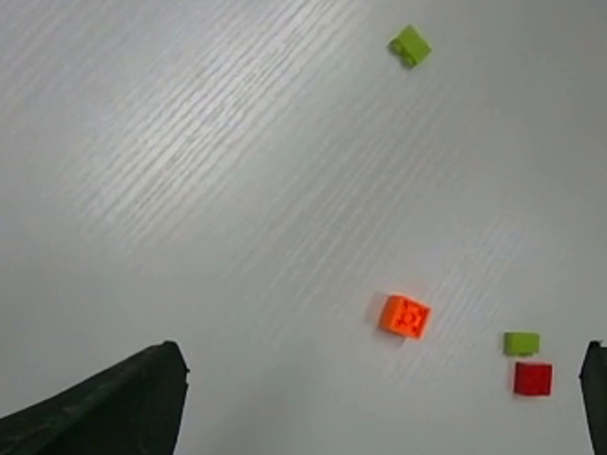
Q1. For someone being photographed and looking back at this camera, is the green brick @ <518, 342> on their right or left?
A1. left

Q2. Asked to hand over the right-hand one of the two as seen in the picture, which would you give, the green brick @ <518, 342> or the light green lego @ <412, 50>?
A2. the green brick

Q3. A crop window starts centred on the image; to move it farther from the orange lego @ <403, 315>, should it slide right or left?
A3. left

Q4. In standard image coordinates, where y grows downward, which of the green brick @ <518, 342> or the light green lego @ <412, 50> has the larger y value?
A4. the green brick

